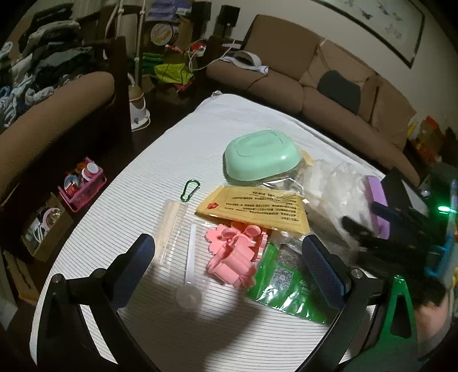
Prompt: Between the claim that the mint-green lid is further left than the green carabiner and the claim that the green carabiner is further left than the mint-green lid, which is mistaken, the first claim or the second claim?
Response: the first claim

Prompt: To set a block down between the green packet seen at (285, 286) and the green carabiner in the image, which side of the green carabiner should it go on, left or right?
Response: right

